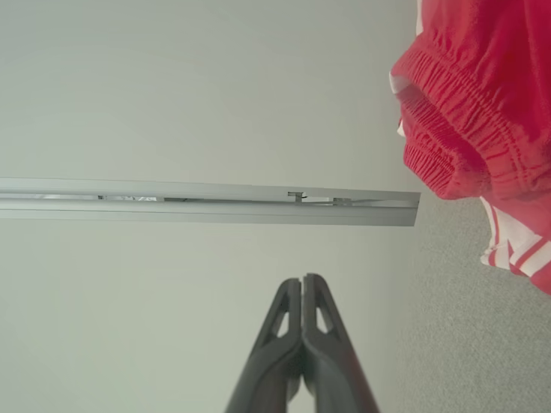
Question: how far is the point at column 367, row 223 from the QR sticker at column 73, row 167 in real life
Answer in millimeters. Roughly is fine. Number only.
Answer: QR sticker not visible

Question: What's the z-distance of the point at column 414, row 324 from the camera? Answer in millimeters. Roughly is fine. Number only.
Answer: 348

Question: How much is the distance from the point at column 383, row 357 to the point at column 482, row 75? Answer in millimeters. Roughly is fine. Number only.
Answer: 729

